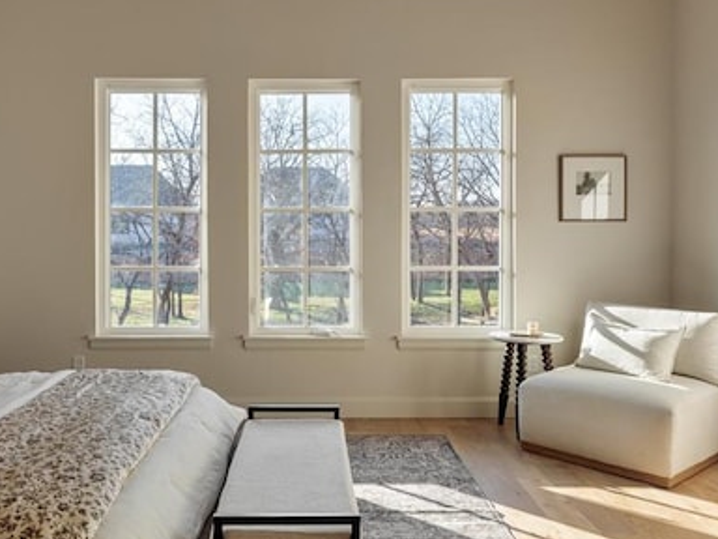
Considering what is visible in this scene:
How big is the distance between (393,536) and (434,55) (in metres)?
3.20

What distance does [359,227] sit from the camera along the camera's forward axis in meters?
4.68

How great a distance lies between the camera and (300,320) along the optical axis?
472 cm

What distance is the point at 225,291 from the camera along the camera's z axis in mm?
4562

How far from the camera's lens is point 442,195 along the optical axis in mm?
4817

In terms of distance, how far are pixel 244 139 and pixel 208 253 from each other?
2.71ft

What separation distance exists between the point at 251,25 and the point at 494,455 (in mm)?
3190

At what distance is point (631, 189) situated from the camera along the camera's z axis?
190 inches

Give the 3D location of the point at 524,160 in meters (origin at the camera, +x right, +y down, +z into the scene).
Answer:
(1.13, -0.76, 4.77)

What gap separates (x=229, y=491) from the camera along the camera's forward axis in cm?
198

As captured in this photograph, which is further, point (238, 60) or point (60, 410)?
point (238, 60)

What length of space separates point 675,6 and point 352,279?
2880mm

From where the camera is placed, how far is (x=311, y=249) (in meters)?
4.72

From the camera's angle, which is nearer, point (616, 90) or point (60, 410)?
point (60, 410)

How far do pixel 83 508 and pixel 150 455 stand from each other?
486 millimetres

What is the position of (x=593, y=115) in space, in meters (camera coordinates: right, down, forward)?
(1.60, -1.07, 4.80)

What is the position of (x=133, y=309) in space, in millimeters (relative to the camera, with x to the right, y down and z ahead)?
(-1598, 285, 4595)

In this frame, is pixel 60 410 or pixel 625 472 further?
pixel 625 472

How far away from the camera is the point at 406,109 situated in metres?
4.73

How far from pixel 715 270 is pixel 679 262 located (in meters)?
0.39

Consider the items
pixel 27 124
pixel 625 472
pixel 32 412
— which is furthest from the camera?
pixel 27 124

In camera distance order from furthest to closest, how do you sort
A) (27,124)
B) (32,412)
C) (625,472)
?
(27,124)
(625,472)
(32,412)

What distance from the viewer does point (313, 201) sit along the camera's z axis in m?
4.72
